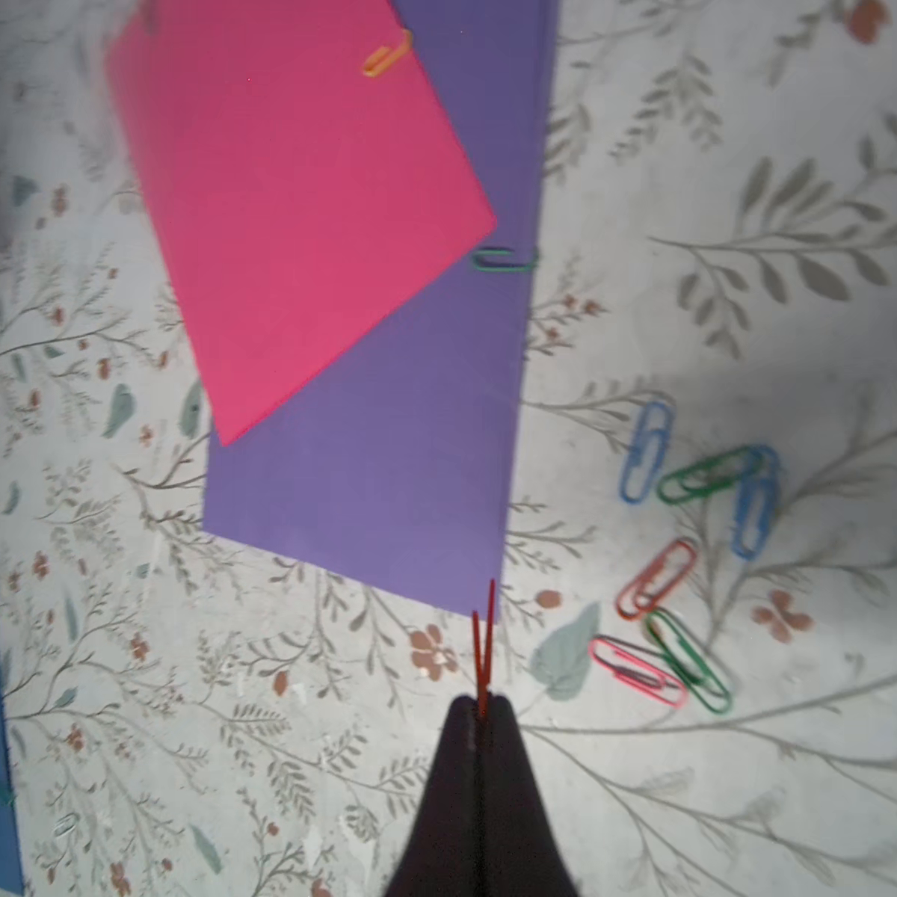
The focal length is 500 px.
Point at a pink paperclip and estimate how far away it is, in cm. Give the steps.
Pixel: (640, 593)
Opposite edges: (620, 616), (693, 544)
Size in the image = sqrt((693 - 620)^2 + (616 - 544)^2) = 103 px
Actual size ≈ 2.9 cm
Distance = focal length * actual size / size in the image = 500 * 2.9 / 103 = 14.1 cm
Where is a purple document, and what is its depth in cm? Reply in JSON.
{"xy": [367, 481], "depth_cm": 18.9}
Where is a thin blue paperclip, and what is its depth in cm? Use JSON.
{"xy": [646, 437], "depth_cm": 14.3}
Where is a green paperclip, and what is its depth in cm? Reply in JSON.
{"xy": [700, 478], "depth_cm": 13.7}
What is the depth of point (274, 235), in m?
0.208
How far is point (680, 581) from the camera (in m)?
0.140
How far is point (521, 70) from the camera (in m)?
0.158
